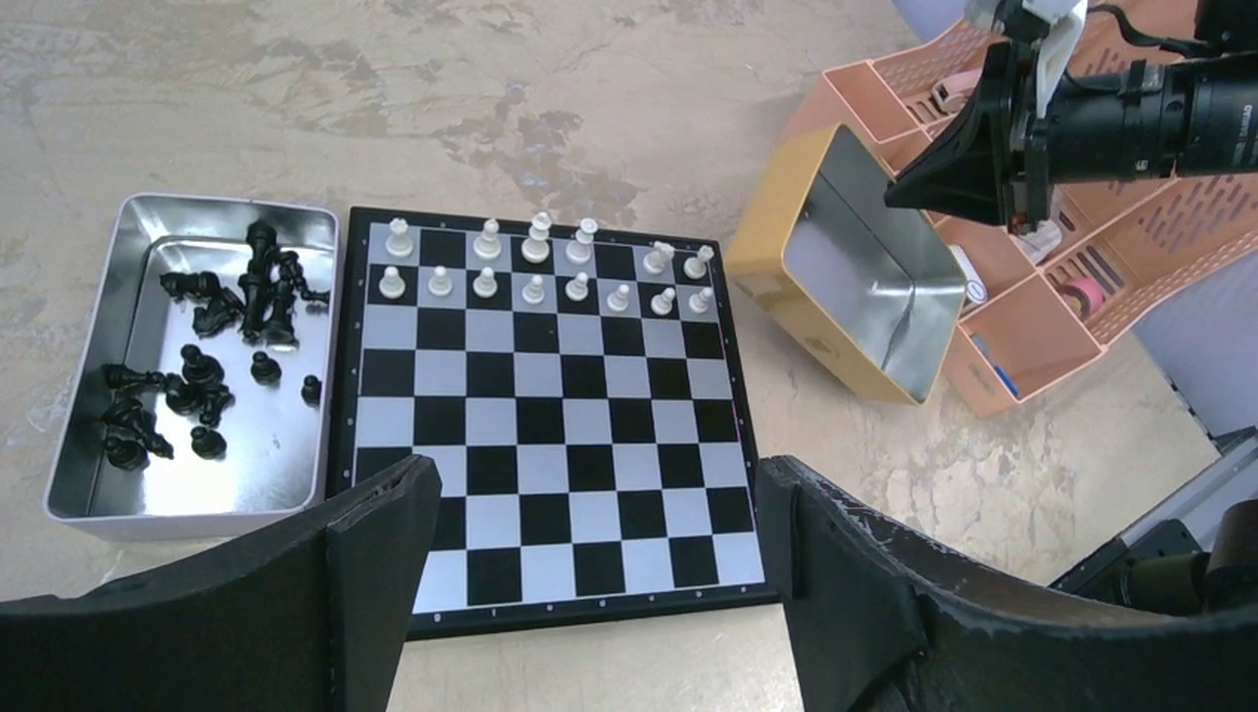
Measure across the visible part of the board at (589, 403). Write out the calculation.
True span: about 27.7 cm
Opposite edges: (333, 428), (743, 389)
Apparent span = sqrt((743 - 333)^2 + (428 - 389)^2) = 412 px
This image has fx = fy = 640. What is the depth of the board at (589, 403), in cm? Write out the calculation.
Distance from the camera = focal length * true span / apparent span = 640 * 27.7 / 412 = 43.0 cm
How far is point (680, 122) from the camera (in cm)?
59.7
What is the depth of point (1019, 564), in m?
0.508
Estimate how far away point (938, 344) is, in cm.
47.8
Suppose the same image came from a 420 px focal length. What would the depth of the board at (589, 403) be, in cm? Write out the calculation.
Distance from the camera = focal length * true span / apparent span = 420 * 27.7 / 412 = 28.2 cm
